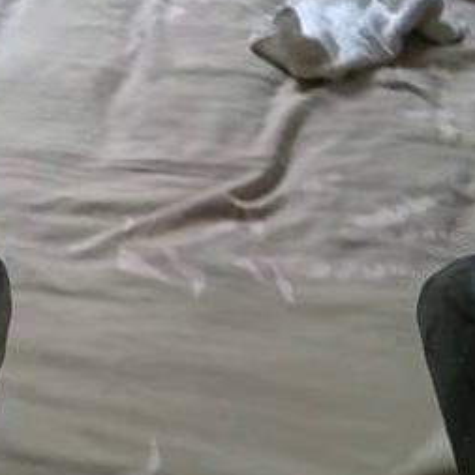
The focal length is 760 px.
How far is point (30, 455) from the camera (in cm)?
40.7
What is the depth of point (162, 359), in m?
0.451
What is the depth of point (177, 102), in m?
0.665
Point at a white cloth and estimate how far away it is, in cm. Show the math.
Pixel: (329, 32)
Edges: (250, 42), (446, 13)
Span in the image = sqrt((446 - 250)**2 + (42 - 13)**2) = 198 px
True span ~ 18.5 cm
Depth = focal length * true span / span in the image = 760 * 18.5 / 198 = 71.0 cm
